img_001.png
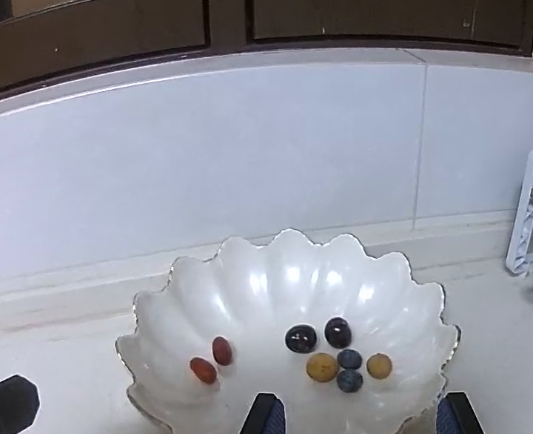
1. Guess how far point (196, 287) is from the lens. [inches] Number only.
18.1
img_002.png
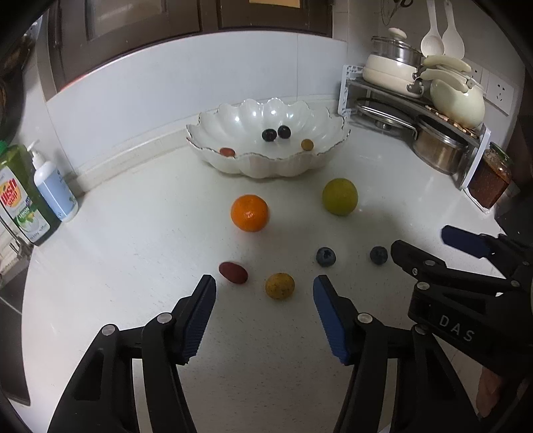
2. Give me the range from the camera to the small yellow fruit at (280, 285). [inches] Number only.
7.1
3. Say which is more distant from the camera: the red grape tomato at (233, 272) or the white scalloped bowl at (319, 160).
white scalloped bowl
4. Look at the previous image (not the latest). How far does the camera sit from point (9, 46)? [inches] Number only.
17.3
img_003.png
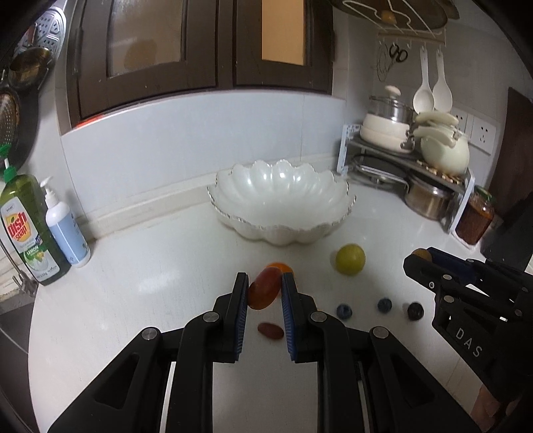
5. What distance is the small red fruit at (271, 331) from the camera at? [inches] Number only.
8.6
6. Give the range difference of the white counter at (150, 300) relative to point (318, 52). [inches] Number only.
-8.3
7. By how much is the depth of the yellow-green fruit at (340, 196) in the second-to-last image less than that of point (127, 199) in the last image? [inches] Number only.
5.5
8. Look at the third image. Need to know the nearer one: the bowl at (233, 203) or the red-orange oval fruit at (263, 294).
red-orange oval fruit
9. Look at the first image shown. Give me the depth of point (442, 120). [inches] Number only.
18.5
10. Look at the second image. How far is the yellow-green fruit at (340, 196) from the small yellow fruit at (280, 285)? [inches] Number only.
5.3
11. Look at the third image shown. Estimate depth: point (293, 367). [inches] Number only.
7.5
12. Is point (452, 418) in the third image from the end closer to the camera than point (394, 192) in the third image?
Yes
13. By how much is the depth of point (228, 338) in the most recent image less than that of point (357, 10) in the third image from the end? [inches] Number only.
15.9
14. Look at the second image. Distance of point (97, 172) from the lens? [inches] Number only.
13.2
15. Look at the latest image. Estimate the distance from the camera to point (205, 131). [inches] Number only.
15.7
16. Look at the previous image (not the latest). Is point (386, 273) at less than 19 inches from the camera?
Yes
